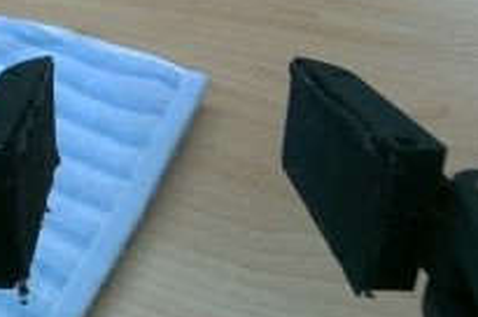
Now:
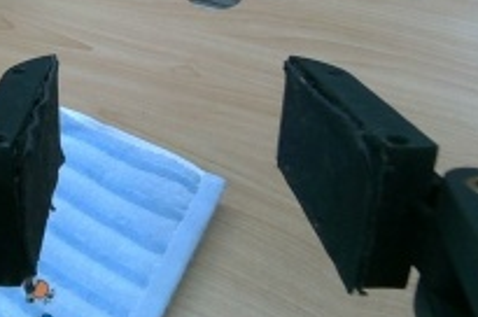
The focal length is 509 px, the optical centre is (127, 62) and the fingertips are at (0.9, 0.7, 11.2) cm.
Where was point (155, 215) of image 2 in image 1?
[136, 113]
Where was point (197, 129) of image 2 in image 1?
[177, 40]
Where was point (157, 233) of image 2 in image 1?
[139, 130]
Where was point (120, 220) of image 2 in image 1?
[101, 122]
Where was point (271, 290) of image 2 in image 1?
[261, 178]
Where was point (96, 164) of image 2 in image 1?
[75, 73]
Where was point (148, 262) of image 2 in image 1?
[132, 157]
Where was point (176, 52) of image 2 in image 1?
out of view
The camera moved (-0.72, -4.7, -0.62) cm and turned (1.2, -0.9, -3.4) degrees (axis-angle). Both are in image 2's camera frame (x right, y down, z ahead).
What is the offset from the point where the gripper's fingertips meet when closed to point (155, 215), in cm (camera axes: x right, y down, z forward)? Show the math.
In image 1: (136, 113)
Lens distortion: small
Without the rotation = (136, 113) rotated by (-1.2, 0.9, 3.4) degrees = (141, 124)
Shift in y = 124 - 215 = -91 px
Pixels from centre = 124 - 62 = 62 px
Depth = (focal length * move down - pixels from centre * move ahead) / shift = (509 * (-4.7) - 62 * (-0.62)) / (-91) = (-2392.3 - (-38.44)) / (-91) = -2353.86 / (-91) = 25.9 cm
Right of the camera = (x - centre x) * depth / focal length = (155 - 127) * 25.9 / 509 = 1.4 cm
Down from the camera = (y - centre y) * depth / focal length = (215 - 62) * 25.9 / 509 = 7.8 cm
From the fingertips = (right, down, depth) - fingertips = (1.4, 7.8, 25.9) - (0.9, 0.7, 11.2) = (0.5, 7.1, 14.7) cm
Would closing now pinch that exact spot? no
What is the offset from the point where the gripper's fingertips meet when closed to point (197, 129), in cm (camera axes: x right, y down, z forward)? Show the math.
In image 1: (177, 40)
Lens distortion: small
Without the rotation = (177, 40) rotated by (-1.2, 0.9, 3.4) degrees = (186, 54)
Shift in y = 54 - 129 = -75 px
Pixels from centre = 54 - 62 = -8 px
Depth = (focal length * move down - pixels from centre * move ahead) / shift = (509 * (-4.7) - (-8) * (-0.62)) / (-75) = (-2392.3 - 4.96) / (-75) = -2397.26 / (-75) = 32.0 cm
Right of the camera = (x - centre x) * depth / focal length = (197 - 127) * 32.0 / 509 = 4.4 cm
Down from the camera = (y - centre y) * depth / focal length = (129 - 62) * 32.0 / 509 = 4.2 cm
From the fingertips = (right, down, depth) - fingertips = (4.4, 4.2, 32.0) - (0.9, 0.7, 11.2) = (3.5, 3.5, 20.8) cm
Would closing now pinch that exact spot? no
